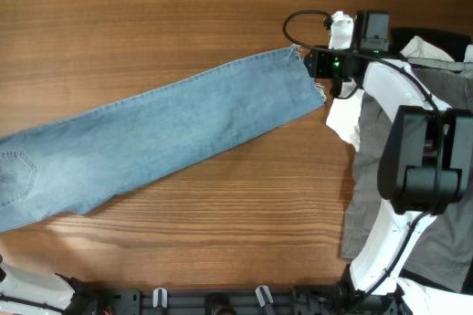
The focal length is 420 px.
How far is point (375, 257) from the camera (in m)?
0.625
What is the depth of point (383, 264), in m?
0.626
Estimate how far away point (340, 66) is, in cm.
82.2
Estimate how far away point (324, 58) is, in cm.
86.0
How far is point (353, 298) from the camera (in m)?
0.678
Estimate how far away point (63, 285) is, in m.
0.672
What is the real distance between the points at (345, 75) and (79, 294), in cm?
63.4
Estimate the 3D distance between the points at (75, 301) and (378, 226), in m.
0.487
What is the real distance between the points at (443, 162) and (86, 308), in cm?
61.3
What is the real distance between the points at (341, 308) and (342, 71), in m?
0.443
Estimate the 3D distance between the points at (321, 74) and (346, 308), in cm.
45.5
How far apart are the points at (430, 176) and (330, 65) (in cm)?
38.8
